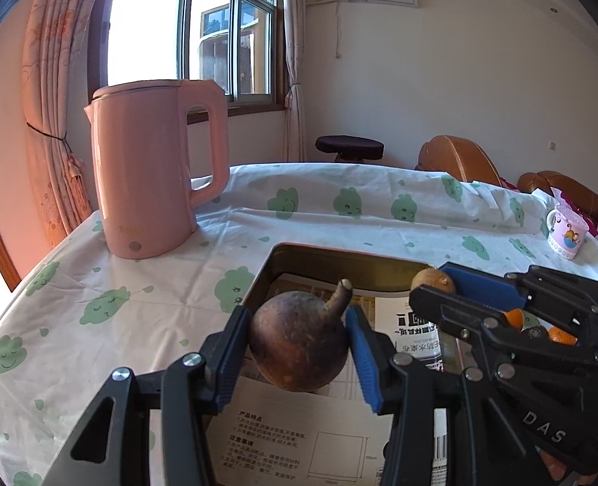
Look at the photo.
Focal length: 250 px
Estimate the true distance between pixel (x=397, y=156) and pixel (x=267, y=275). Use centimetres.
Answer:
About 246.9 centimetres, straight-line.
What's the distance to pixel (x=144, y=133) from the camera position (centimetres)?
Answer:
21.6 centimetres from the camera.
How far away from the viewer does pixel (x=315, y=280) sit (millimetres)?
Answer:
The camera is 237 millimetres from pixel (x=315, y=280).
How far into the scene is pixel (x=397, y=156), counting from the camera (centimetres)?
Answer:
Estimated at 226.7 centimetres.
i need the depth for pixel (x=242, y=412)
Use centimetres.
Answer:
Close to 13.1 centimetres.
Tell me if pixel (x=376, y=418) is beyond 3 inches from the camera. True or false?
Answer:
true
